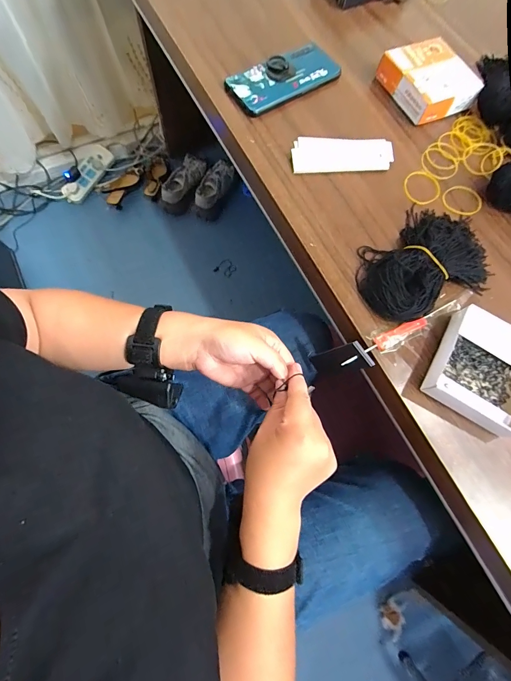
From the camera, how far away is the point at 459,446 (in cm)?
33.2

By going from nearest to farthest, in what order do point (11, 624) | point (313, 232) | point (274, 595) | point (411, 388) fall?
1. point (11, 624)
2. point (274, 595)
3. point (411, 388)
4. point (313, 232)

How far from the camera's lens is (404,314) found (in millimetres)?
342

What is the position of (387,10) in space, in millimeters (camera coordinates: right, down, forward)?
(217, -541, 534)

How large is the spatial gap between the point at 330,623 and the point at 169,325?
3.527ft

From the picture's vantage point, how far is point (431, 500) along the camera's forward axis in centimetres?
44.0

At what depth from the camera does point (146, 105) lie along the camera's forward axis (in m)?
1.244

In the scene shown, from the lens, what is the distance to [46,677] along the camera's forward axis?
0.152 meters

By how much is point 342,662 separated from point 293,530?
0.980 metres

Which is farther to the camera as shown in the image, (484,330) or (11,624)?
(484,330)

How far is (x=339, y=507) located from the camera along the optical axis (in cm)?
42.4

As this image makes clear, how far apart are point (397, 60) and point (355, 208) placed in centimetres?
23.2

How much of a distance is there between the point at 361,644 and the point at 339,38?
1.415m

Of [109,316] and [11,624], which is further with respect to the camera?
[109,316]

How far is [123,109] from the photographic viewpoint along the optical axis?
1296 mm

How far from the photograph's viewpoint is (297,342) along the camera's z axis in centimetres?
48.5

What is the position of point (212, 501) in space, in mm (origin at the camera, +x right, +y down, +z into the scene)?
(-49, 184, 372)

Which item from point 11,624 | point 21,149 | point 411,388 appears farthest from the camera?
point 21,149

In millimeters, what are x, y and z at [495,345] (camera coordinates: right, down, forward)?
(259, 6, 352)

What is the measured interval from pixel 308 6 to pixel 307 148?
0.353 meters

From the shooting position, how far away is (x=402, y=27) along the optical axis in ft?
1.775

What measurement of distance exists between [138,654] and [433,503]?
1.316 feet

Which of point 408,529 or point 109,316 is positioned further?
point 408,529
